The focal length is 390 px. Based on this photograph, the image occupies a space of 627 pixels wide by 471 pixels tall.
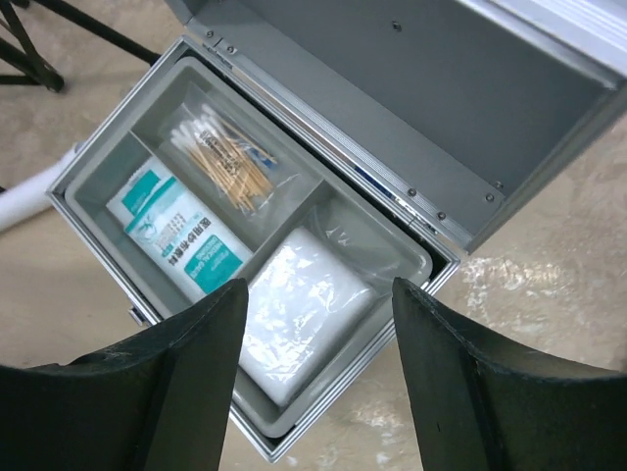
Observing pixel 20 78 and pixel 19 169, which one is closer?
pixel 20 78

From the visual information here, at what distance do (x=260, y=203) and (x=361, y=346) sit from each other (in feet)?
0.400

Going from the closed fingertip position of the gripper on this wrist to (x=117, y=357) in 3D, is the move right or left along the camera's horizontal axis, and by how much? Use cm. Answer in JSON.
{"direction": "left", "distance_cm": 3.8}

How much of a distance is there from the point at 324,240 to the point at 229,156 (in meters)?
0.095

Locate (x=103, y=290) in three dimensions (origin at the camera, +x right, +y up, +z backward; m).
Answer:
(-0.225, -0.051, -0.394)

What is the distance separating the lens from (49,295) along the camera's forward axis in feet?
1.336

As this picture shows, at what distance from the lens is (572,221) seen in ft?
1.018

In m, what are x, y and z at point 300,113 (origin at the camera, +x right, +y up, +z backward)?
(-0.013, 0.081, -0.243)

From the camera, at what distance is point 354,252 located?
0.253m

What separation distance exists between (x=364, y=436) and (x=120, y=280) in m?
0.226

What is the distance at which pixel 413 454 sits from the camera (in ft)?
1.008

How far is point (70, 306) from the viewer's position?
399mm

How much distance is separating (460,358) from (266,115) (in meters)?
0.226

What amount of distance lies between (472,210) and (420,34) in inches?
3.89

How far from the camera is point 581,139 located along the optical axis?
123 mm

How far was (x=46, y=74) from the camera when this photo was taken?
0.412 meters

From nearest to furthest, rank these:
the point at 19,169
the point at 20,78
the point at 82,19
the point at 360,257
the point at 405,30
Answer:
1. the point at 405,30
2. the point at 360,257
3. the point at 82,19
4. the point at 20,78
5. the point at 19,169

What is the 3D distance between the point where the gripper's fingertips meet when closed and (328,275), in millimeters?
92

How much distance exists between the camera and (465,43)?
13.0 centimetres

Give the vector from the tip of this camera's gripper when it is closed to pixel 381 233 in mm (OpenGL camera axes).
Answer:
(39, 23, -89)

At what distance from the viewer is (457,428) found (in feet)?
0.259

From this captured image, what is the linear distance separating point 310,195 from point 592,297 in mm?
237

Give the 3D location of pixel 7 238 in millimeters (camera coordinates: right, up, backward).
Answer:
(-356, 3, -432)

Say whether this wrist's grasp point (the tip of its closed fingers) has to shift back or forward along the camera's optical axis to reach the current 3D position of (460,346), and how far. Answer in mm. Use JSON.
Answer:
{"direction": "back", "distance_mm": 68}

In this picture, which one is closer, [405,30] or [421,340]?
[421,340]

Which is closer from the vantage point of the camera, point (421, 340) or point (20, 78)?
point (421, 340)

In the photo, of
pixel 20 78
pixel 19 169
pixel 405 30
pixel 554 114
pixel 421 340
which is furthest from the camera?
pixel 19 169
